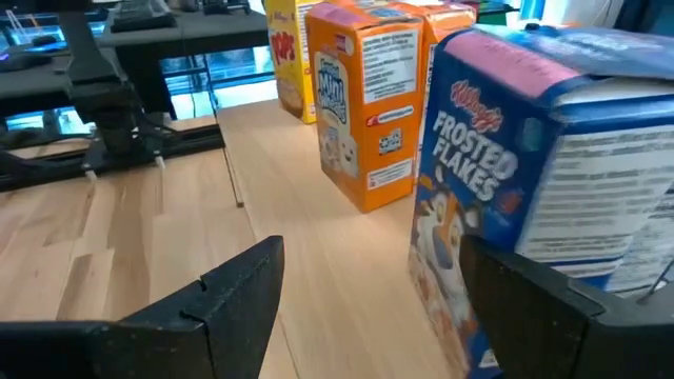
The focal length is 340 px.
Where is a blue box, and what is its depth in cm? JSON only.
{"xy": [546, 170], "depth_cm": 7.7}
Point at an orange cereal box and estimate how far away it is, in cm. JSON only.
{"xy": [363, 38], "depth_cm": 17.6}
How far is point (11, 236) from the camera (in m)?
0.458
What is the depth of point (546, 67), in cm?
7.9
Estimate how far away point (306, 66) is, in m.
0.334
